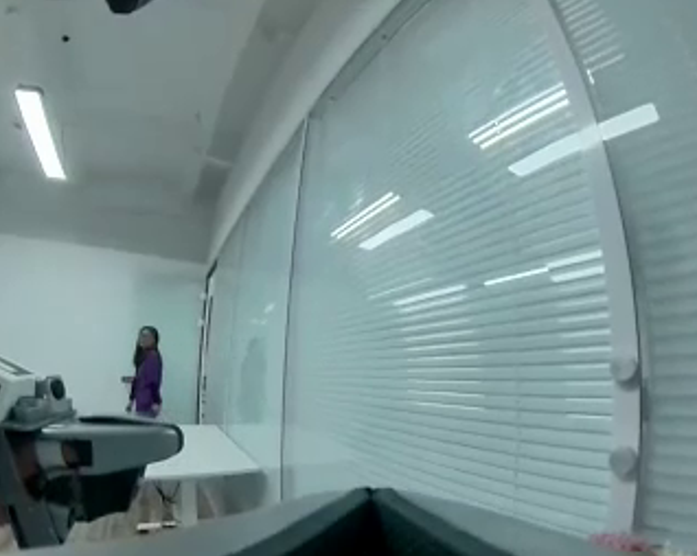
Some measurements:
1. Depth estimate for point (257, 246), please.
It's about 193 centimetres away.
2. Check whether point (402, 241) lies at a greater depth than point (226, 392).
no
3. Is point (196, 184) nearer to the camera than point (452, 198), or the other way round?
Closer: point (452, 198)
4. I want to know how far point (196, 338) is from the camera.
Looks like 390 centimetres.
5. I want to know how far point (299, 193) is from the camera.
Close to 144 centimetres.
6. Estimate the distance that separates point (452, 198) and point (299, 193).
~92 centimetres
